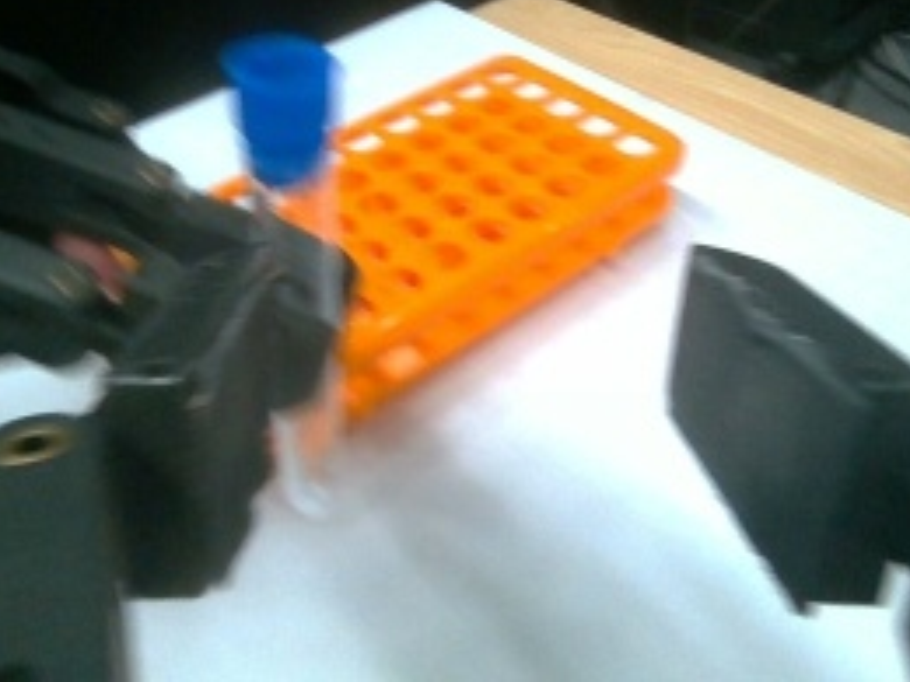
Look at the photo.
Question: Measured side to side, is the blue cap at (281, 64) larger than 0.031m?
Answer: No

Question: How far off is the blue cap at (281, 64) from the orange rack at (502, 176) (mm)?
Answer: 231mm

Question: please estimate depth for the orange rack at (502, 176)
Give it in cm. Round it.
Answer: 34cm

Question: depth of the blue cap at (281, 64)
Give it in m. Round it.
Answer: 0.12m

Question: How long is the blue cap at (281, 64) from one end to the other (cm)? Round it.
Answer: 2cm

